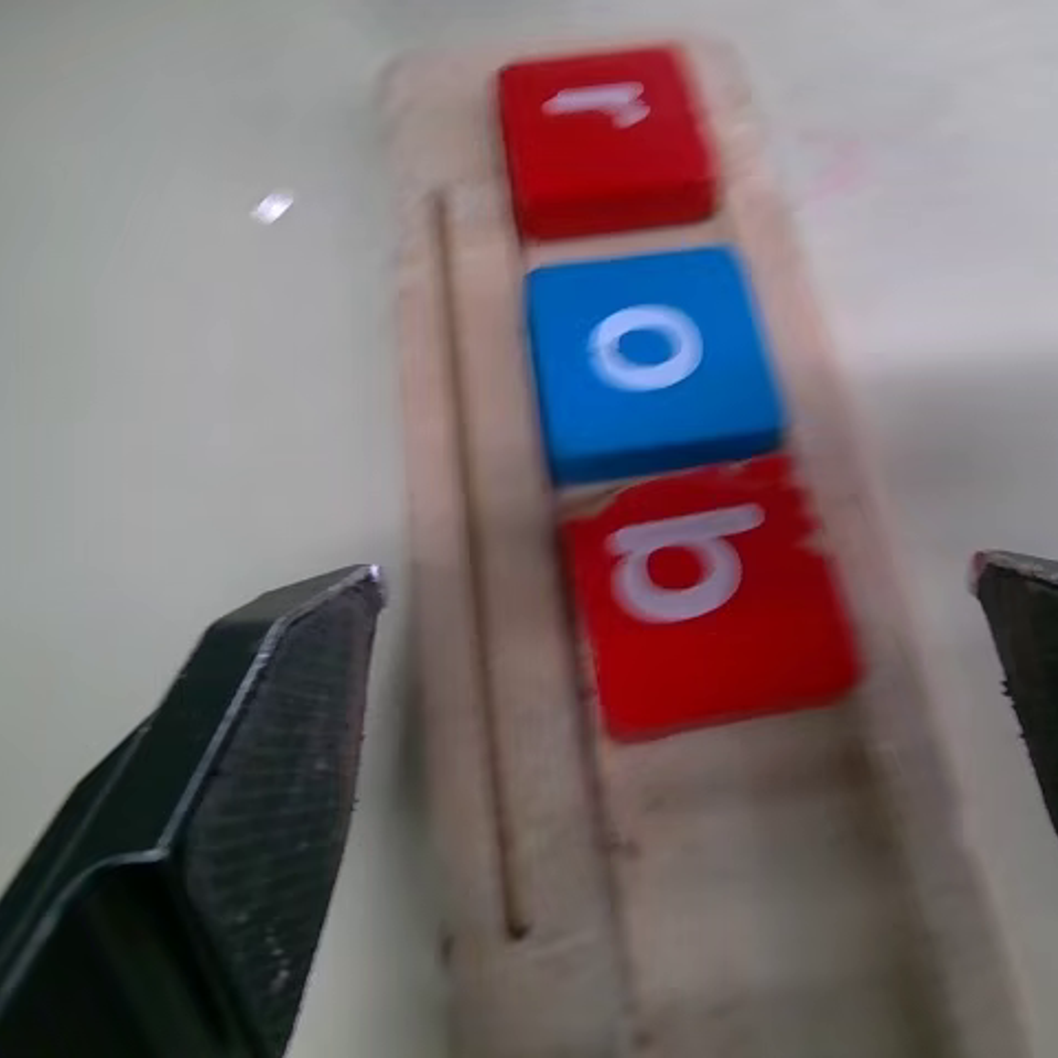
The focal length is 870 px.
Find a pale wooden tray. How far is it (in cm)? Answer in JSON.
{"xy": [754, 887], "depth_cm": 9.8}
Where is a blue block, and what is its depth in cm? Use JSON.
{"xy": [651, 369], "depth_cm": 11.9}
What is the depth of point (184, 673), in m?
0.069
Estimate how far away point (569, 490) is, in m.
0.117
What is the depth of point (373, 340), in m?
0.133
